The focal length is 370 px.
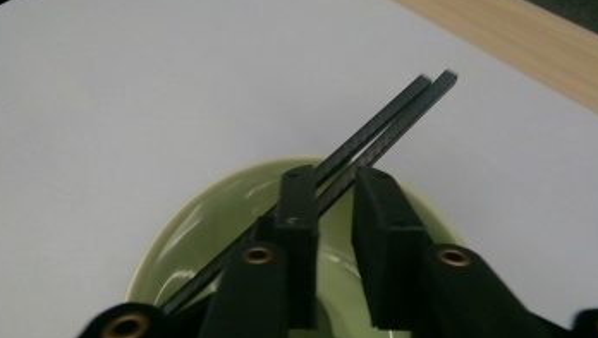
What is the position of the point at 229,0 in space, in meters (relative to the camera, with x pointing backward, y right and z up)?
(-0.310, -0.058, 0.141)

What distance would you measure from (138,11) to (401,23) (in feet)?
0.709

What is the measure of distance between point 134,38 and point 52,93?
0.074 meters

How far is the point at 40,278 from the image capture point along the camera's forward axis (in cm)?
20.6

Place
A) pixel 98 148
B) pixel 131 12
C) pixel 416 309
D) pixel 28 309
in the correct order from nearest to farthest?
pixel 416 309 < pixel 28 309 < pixel 98 148 < pixel 131 12

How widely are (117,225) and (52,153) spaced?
0.077 meters

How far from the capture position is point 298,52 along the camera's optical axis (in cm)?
27.7

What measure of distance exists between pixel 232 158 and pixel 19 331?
14.5cm

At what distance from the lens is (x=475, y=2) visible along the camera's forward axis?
1.071 feet

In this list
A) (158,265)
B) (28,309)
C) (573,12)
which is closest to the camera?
(158,265)

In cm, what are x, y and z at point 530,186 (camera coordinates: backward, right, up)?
(-21.5, 13.3, -1.0)

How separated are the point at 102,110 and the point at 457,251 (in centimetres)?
26.0

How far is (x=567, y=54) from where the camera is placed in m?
0.293

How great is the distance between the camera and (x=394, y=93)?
0.253 m

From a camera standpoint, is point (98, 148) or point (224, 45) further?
point (224, 45)

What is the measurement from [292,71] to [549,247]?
0.625 feet

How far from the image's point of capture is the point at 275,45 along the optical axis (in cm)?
28.2

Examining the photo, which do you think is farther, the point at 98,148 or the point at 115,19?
the point at 115,19

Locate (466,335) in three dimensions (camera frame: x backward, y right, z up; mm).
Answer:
(-55, 24, -24)

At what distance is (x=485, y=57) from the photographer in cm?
26.5

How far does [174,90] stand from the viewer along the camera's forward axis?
26.6cm

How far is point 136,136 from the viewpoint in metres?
0.249

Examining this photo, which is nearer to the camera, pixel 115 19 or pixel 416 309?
pixel 416 309
